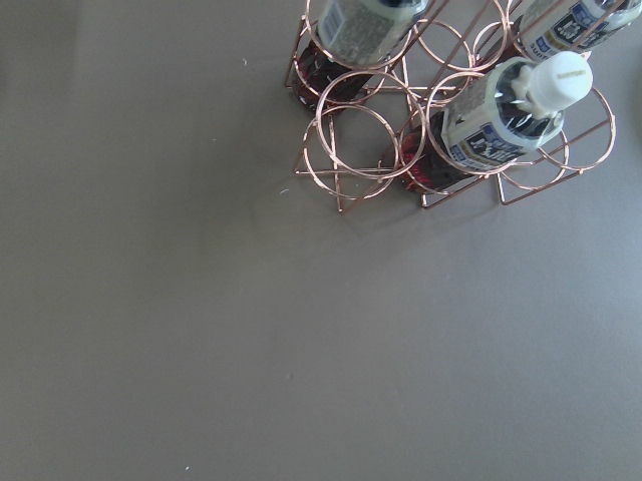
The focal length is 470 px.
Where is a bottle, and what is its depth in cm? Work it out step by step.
Position in the image: (505, 115)
Endpoints: (475, 82), (523, 154)
Apparent size = sqrt((523 - 475)^2 + (154 - 82)^2) = 87 px
Physical size ≈ 5.8 cm
Depth = focal length * physical size / apparent size = 470 * 5.8 / 87 = 31.3 cm
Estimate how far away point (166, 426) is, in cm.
38.7
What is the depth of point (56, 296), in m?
0.389
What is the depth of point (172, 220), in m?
0.420
